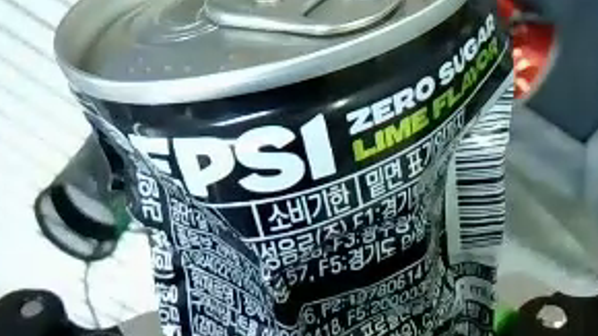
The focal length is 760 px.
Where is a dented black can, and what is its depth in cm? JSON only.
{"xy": [302, 192], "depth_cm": 9.8}
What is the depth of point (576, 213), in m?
0.402
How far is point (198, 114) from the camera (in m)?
0.095
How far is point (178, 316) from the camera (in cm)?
10.8
